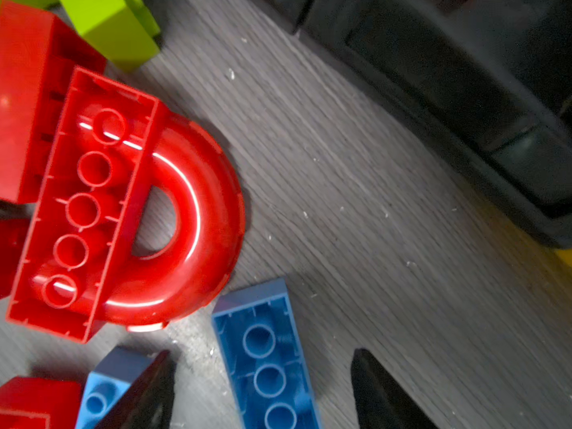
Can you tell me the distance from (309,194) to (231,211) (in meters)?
0.04

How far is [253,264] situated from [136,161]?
0.216 ft

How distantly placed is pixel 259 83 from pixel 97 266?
102 millimetres

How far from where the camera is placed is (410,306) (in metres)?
0.14

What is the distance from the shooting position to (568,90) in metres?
0.13

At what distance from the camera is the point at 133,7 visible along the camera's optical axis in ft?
0.30

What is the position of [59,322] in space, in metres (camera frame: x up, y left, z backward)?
(-0.041, 0.093, -0.106)

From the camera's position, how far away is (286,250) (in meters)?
0.13

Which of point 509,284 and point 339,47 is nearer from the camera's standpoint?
point 339,47

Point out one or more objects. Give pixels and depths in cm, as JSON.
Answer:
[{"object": "blue lego", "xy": [267, 366], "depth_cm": 11.1}]

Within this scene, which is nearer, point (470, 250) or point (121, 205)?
point (121, 205)

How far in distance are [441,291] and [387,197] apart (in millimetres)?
50

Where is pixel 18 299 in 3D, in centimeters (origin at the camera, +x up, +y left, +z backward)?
(-3.2, 10.7, -10.1)

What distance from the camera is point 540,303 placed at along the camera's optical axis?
140 millimetres

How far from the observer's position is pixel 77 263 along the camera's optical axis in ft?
0.34

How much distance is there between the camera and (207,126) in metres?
0.12

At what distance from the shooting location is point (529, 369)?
0.469ft
